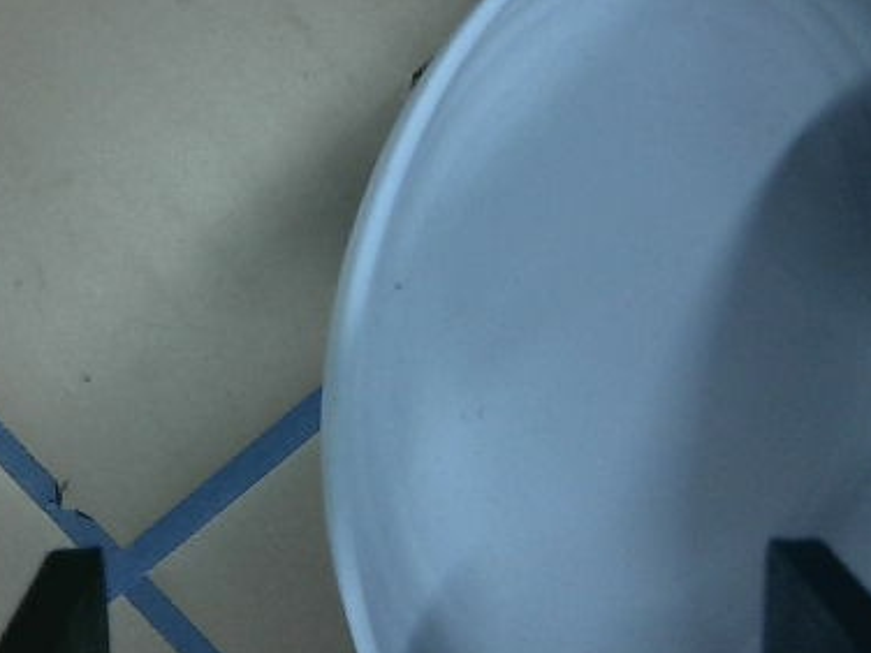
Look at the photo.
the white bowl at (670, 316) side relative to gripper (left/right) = right
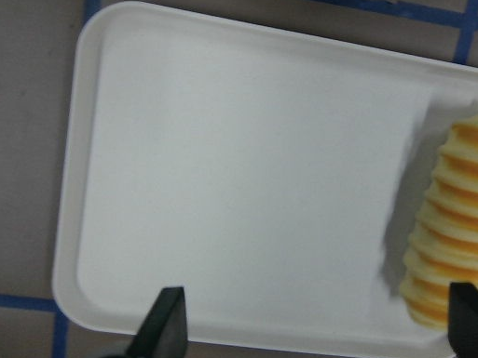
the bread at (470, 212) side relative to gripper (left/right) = right
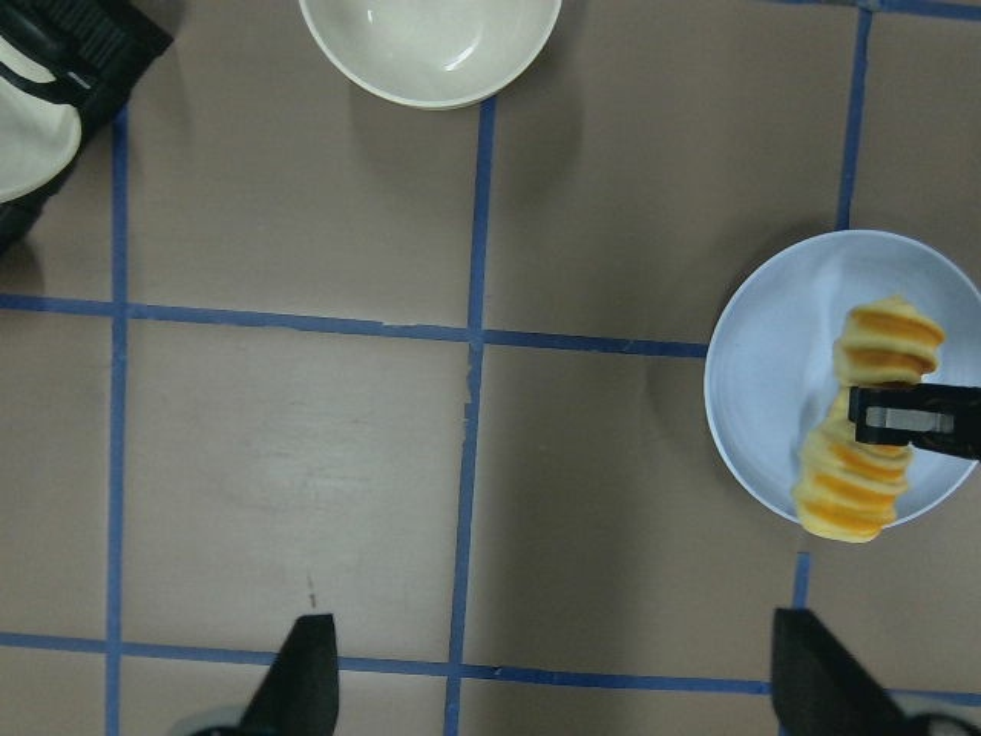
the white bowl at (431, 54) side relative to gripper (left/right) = left
